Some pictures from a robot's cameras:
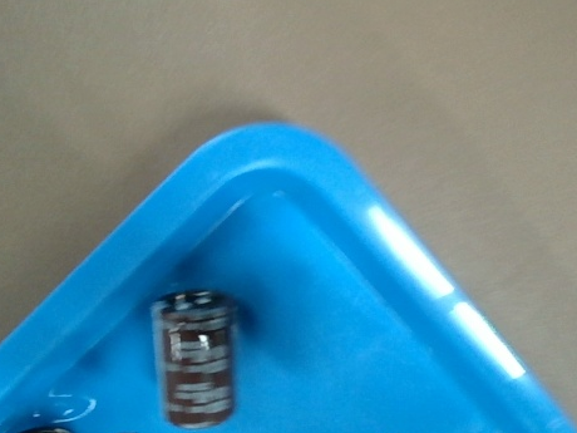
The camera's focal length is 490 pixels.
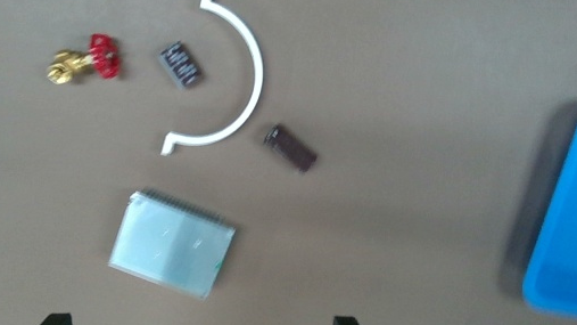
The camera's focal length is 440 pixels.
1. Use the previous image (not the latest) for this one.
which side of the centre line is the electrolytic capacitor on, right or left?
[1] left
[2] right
1
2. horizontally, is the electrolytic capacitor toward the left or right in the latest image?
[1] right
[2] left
2
